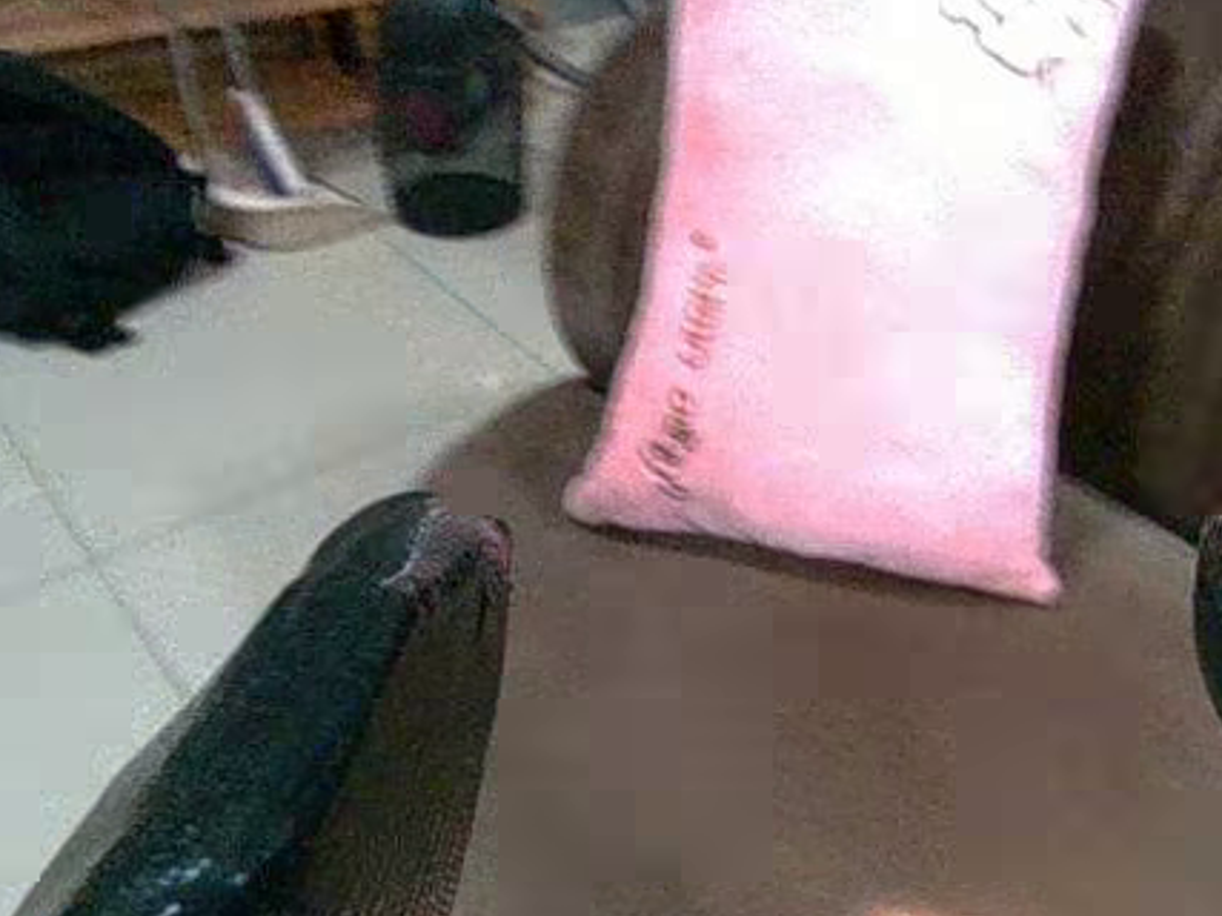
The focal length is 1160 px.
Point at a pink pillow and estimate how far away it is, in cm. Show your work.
Position in the image: (845, 213)
Edges: (661, 181), (1084, 253)
Apparent span = sqrt((1084 - 661)**2 + (253 - 181)**2) = 429 px
Real span ~ 23.0 cm
Depth = focal length * real span / apparent span = 1160 * 23.0 / 429 = 62.2 cm
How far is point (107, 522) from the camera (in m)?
1.169
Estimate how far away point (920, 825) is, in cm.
50.9
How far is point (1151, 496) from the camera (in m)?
0.719
